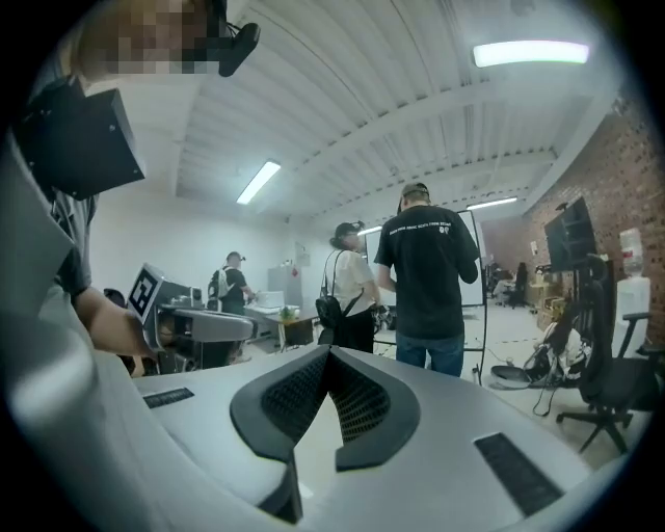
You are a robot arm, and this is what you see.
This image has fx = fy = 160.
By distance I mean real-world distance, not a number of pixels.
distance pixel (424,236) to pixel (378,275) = 0.40 m
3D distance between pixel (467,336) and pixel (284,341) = 4.11 m
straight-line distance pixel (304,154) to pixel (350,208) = 2.44 m
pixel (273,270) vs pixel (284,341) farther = Pixel (273,270)
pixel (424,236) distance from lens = 0.83 m
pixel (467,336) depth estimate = 2.69 m
